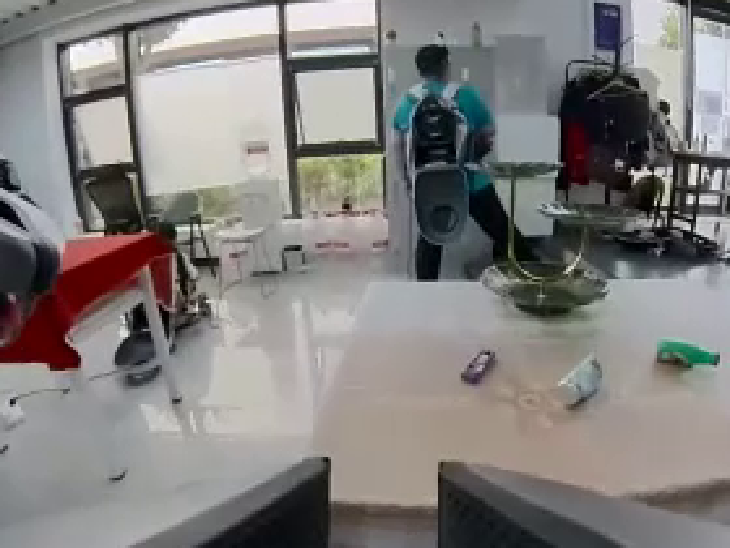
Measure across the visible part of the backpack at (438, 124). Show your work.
Physical size ≈ 42.4 cm
Edges: (438, 92), (438, 165)
Size in the image = 165 - 92 = 73 px
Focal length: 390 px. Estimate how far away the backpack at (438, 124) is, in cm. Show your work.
Depth = focal length · physical size / size in the image = 390 · 42.4 / 73 = 226.5 cm
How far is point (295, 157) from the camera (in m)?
3.81
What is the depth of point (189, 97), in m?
3.59
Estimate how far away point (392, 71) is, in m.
2.94
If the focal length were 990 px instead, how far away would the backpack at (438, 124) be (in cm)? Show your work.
Depth = focal length · physical size / size in the image = 990 · 42.4 / 73 = 575.0 cm
